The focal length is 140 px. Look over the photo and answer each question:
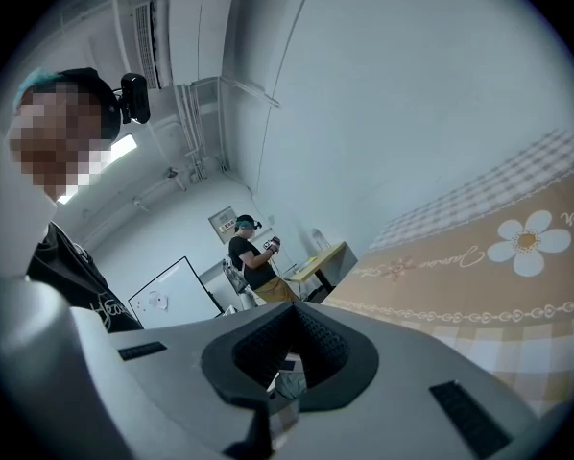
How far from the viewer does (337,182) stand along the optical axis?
3.505 feet

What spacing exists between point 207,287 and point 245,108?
8.366 ft

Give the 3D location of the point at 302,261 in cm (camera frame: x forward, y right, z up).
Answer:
(245.6, 27.2, -54.9)

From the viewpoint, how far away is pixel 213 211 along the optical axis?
242.6 centimetres

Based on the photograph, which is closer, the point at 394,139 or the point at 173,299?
the point at 394,139

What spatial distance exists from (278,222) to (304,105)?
170.0 cm

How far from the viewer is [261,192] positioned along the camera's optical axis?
2.262 meters

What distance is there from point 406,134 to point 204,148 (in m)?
2.597

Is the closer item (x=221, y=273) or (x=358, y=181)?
(x=358, y=181)

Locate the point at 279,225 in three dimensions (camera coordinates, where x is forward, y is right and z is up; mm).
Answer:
(2372, -119, 79)

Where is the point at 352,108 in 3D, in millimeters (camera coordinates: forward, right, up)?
(645, 374, 704)

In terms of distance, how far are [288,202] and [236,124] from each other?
1.308 meters

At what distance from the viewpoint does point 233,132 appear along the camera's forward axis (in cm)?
183.9

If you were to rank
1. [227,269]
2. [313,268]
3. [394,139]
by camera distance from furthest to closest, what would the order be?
1. [227,269]
2. [313,268]
3. [394,139]

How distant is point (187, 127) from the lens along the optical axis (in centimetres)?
153.6

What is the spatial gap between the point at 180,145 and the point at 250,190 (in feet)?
4.653

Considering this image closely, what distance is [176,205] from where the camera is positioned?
2.259m

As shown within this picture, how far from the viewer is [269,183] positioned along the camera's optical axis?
6.276 ft

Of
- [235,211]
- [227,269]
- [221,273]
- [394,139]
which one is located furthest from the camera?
[235,211]

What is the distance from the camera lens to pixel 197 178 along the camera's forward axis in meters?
2.397

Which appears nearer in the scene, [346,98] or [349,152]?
[346,98]

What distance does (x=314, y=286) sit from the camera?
2389 mm

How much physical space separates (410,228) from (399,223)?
14.5 centimetres
